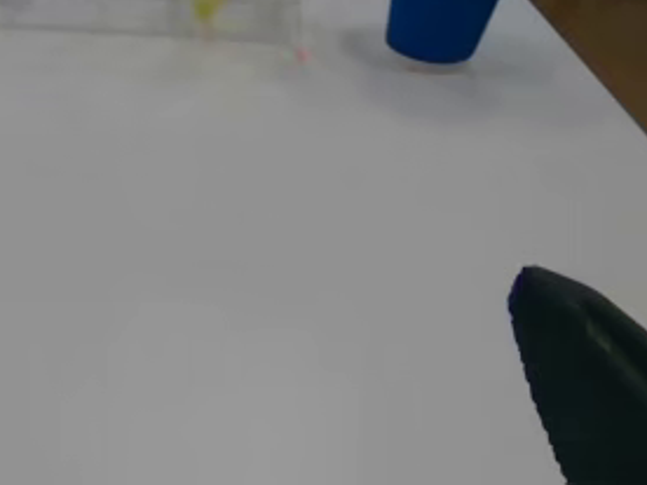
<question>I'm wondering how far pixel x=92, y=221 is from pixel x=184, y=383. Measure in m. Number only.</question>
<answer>0.109</answer>
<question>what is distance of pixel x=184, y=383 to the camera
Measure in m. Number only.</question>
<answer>0.282</answer>
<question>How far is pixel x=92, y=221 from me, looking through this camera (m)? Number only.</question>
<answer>0.350</answer>
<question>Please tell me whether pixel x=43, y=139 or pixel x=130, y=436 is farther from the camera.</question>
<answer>pixel x=43, y=139</answer>
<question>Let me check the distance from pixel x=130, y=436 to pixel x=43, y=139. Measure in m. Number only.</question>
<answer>0.208</answer>
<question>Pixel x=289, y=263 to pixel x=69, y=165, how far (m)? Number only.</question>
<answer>0.129</answer>
